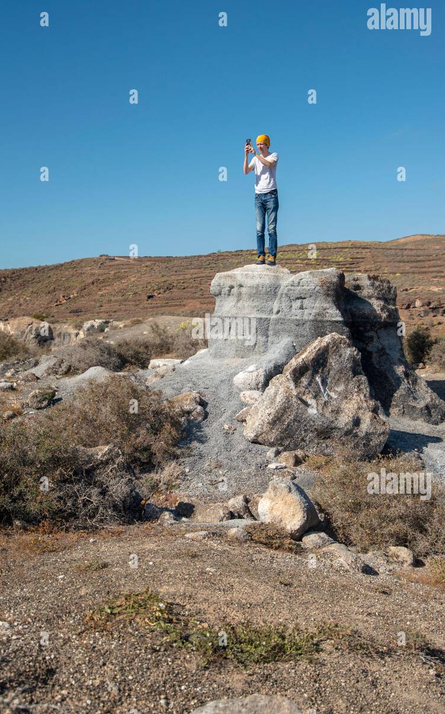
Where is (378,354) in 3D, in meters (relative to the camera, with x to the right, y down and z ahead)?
(2.99, -0.06, 10.80)

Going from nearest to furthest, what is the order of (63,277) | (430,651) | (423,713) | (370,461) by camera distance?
(423,713), (430,651), (370,461), (63,277)

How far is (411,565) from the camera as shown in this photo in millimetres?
5754

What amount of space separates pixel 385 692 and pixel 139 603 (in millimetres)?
1671

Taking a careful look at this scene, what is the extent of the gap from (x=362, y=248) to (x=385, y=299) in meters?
42.0

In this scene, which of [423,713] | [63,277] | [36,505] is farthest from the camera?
[63,277]

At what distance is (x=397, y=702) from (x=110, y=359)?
476 inches

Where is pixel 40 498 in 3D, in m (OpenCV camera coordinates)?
(-1.92, 1.49, 5.96)

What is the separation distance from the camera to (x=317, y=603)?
4404 mm

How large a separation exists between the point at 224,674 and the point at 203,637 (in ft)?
1.24

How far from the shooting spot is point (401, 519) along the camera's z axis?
242 inches

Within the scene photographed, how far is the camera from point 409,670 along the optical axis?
353 cm

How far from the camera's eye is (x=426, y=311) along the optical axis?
28953mm

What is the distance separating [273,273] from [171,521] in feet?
18.3

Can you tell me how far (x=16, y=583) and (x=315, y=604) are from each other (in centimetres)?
231

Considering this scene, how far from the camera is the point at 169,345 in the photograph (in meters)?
16.6

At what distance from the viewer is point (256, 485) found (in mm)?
7487

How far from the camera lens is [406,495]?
251 inches

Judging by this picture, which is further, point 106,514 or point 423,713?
point 106,514

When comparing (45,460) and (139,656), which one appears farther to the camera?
(45,460)

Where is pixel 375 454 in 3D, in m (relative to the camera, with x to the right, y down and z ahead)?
(2.22, 1.42, 8.22)

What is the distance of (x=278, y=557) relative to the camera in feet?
17.6

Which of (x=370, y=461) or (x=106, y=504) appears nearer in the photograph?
(x=106, y=504)
